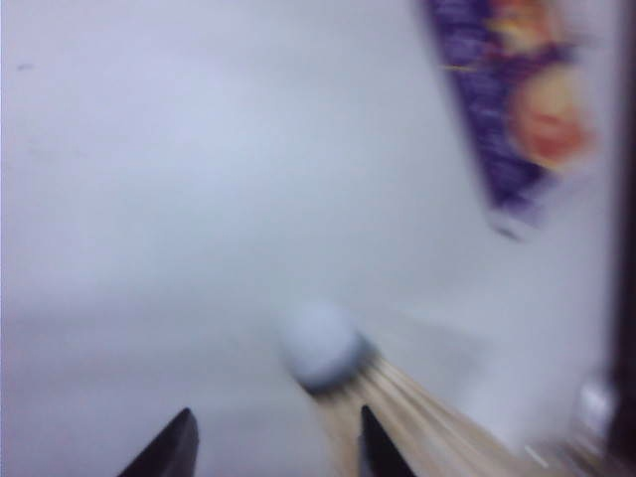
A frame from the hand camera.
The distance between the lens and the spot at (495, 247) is 19.7 cm.
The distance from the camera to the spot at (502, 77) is 18.4 cm.
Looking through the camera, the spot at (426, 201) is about 17.9 cm away.
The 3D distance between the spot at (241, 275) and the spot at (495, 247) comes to 11.3 cm.
